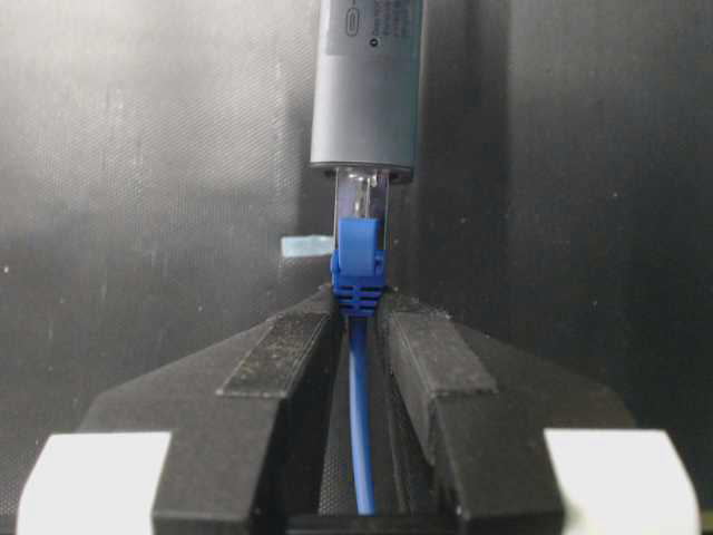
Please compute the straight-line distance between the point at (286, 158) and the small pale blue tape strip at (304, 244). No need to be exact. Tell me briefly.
Roughly 3 cm.

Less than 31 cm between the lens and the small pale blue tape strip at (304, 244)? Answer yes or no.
yes

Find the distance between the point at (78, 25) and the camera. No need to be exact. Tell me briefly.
It's about 23 cm away.

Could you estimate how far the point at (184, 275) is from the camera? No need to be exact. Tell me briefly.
Approximately 22 cm.

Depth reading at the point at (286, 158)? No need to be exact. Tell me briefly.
Its depth is about 23 cm.

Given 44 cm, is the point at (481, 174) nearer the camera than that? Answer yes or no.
yes

